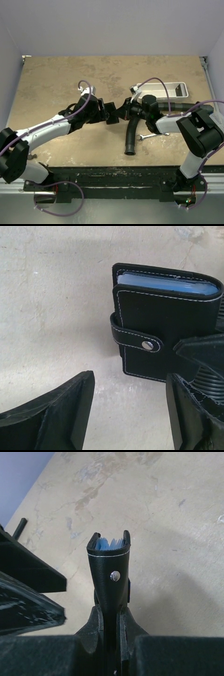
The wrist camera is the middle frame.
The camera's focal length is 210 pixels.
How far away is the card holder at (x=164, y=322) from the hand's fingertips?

Roughly 4.7cm.

